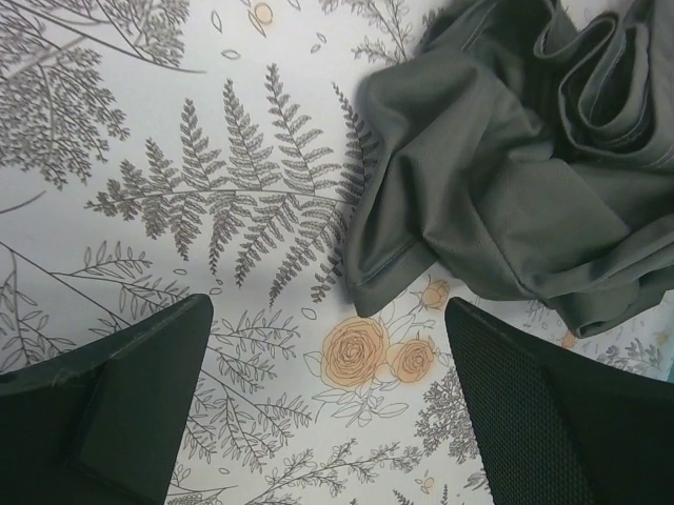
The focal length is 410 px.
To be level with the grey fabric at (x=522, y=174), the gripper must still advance 2.4 inches.
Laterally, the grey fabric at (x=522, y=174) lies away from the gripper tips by 3.3 inches to the right.
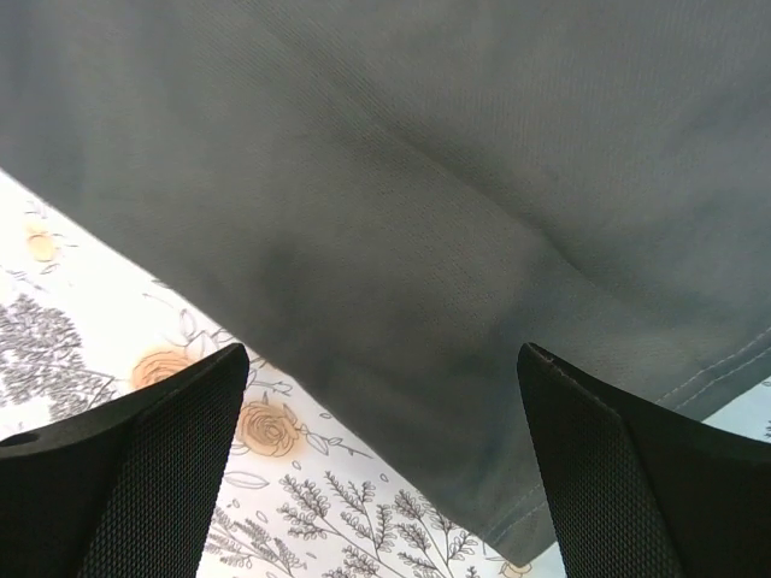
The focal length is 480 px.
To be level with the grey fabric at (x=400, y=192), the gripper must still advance 1.7 inches.
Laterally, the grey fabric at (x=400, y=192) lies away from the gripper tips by 0.2 inches to the right.
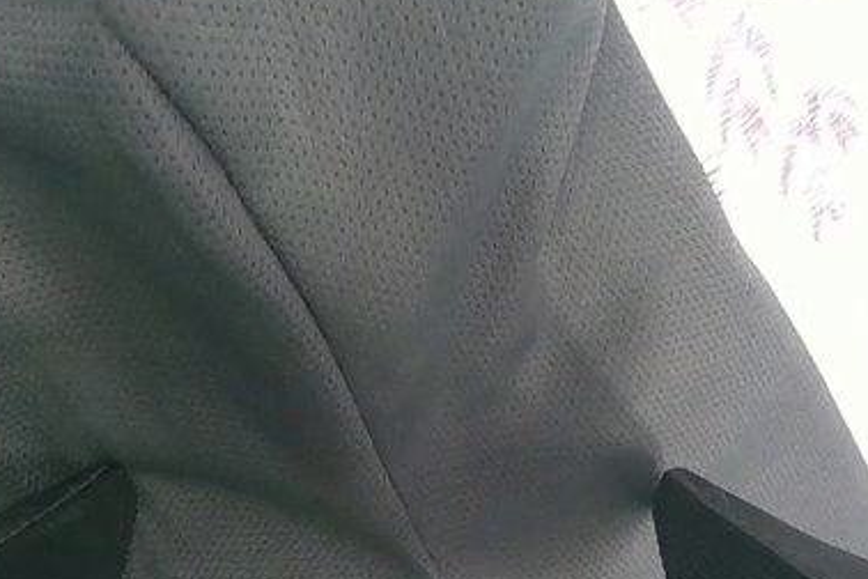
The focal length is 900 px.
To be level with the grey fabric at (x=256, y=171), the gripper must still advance 0.6 inches.
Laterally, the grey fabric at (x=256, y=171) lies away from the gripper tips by 0.7 inches to the left.
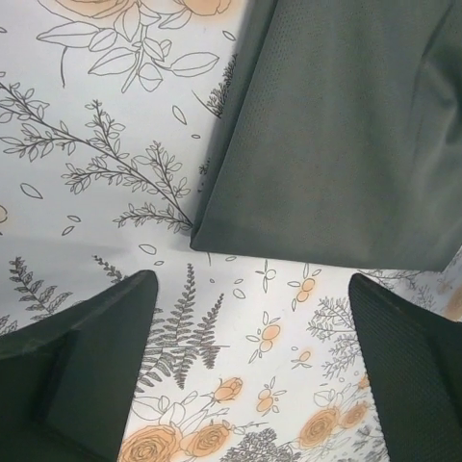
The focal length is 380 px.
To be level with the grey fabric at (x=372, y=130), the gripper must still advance 3.7 inches.
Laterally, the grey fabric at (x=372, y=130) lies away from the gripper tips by 2.6 inches to the right.
